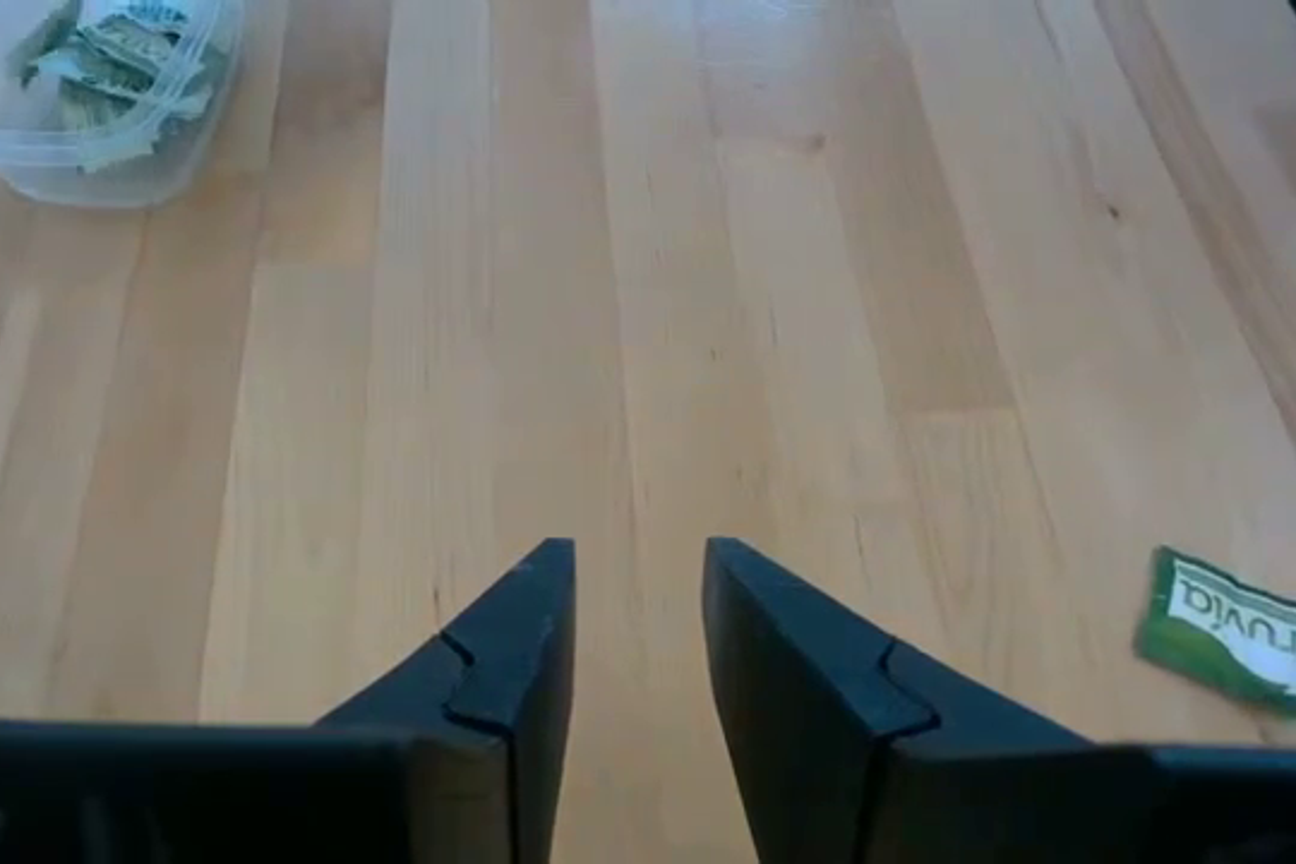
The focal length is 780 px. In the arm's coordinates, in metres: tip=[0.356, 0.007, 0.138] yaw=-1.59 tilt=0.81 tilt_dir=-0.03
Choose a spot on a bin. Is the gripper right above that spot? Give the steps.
Bin: pixel (75, 90)
Where the gripper would land: (571, 709)
Error right in the image ≈ -0.194 m
Error up in the image ≈ 0.225 m
Image right, in the arm's axes = (cos(yaw), sin(yaw)) = (cos(-1.59), sin(-1.59)) = (-0.019, -1.000)
Image up, in the arm's axes = (-sin(yaw), cos(yaw)) = (1.000, -0.019)
Move = error right × image right + error up × image up = -0.194 × (-0.019, -1.000) + 0.225 × (1.000, -0.019) = (0.229, 0.190) m
Goal = tip + move = (0.356, 0.007) + (0.229, 0.190) = (0.585, 0.197) m
Length of the move = √(0.229² + 0.190²) = 0.298 m
Lined up (within 0.02 m)? 0.298 ≥ 0.02, so no
